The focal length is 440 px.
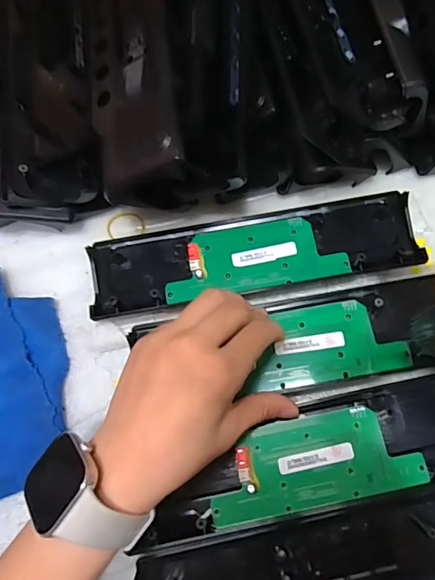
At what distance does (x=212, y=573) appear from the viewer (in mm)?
275

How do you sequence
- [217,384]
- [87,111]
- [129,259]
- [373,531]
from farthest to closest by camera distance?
[129,259]
[87,111]
[373,531]
[217,384]

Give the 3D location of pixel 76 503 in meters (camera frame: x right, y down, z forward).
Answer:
(-0.066, 0.102, 0.218)

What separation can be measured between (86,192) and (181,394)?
185 mm

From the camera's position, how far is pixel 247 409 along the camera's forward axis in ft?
0.902

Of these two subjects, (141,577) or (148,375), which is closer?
(148,375)

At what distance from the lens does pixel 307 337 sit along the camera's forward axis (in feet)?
1.023

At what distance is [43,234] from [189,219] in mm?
122

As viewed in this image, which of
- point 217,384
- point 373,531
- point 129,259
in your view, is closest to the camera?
point 217,384

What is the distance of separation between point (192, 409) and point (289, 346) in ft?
0.341

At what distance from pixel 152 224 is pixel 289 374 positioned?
16.4cm

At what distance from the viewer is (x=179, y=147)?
26.6cm

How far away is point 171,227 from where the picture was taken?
36.2 centimetres

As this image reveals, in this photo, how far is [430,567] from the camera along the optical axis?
0.265 metres

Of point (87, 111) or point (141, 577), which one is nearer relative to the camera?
point (141, 577)

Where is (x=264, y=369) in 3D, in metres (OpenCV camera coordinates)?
(0.034, 0.055, 0.307)

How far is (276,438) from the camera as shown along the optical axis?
292mm

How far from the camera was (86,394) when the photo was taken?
329mm

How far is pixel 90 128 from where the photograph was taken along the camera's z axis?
0.309 meters

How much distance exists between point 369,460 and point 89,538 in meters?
0.170

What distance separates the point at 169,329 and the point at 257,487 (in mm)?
116

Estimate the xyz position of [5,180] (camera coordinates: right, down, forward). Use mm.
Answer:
(-155, -82, 342)

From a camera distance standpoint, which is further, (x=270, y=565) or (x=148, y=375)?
(x=270, y=565)
